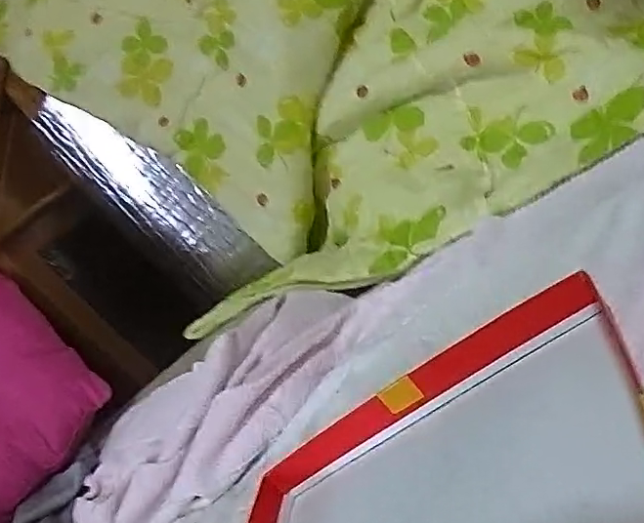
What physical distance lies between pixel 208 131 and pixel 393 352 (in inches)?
22.76

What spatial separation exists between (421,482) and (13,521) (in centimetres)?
79.7

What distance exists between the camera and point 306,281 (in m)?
0.72

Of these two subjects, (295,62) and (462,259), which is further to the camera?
(295,62)

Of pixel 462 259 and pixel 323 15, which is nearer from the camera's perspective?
pixel 462 259

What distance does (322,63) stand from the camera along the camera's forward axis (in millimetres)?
825

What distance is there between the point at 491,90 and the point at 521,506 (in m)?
0.57

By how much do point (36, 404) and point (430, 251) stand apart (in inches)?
24.55

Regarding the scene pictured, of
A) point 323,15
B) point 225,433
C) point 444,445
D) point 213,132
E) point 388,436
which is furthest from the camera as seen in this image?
point 213,132

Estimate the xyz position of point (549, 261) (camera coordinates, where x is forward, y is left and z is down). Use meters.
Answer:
(0.419, -0.164, -0.005)

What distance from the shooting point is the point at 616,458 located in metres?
0.22

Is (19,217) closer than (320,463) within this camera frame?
No

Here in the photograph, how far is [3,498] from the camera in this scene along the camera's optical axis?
80.8cm

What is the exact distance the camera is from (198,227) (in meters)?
1.11

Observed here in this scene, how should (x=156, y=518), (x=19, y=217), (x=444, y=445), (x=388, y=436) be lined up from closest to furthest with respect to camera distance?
(x=444, y=445)
(x=388, y=436)
(x=156, y=518)
(x=19, y=217)

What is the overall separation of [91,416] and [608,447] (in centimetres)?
79.6

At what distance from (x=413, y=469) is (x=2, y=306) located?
32.91 inches

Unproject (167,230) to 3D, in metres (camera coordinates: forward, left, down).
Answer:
(1.130, 0.295, -0.070)

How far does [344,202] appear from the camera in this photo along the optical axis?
2.785ft

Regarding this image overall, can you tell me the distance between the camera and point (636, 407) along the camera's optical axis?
23.2 cm

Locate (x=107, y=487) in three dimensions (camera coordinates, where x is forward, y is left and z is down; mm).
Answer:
(716, 294, 272)

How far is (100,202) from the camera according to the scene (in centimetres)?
113.5

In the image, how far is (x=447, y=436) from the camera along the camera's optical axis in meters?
0.32
